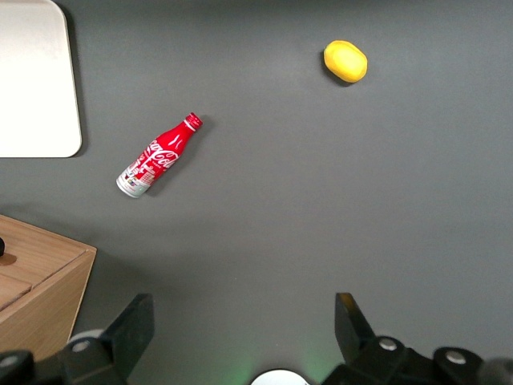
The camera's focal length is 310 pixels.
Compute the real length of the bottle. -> The object referred to as the bottle is roughly 19.2 centimeters long.
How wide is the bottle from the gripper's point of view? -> The width of the bottle is 5.2 centimeters.
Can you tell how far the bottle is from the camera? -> In camera coordinates, the bottle has a depth of 53.6 centimeters.
